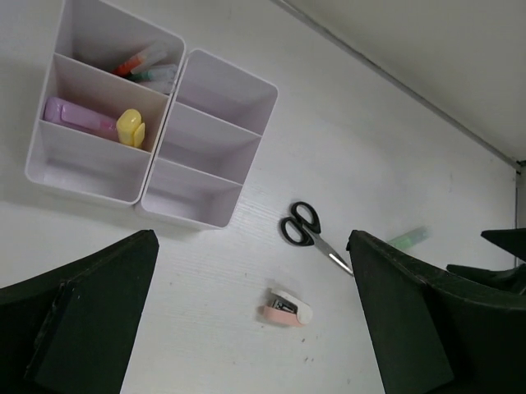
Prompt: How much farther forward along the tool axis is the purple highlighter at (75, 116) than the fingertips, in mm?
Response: The purple highlighter at (75, 116) is 151 mm ahead.

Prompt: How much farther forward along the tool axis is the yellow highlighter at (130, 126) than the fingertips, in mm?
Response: The yellow highlighter at (130, 126) is 134 mm ahead.

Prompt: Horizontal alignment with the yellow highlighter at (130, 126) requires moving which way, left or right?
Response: left

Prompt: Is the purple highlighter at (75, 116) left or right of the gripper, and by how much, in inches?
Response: About 6.2 in to the left, I think.

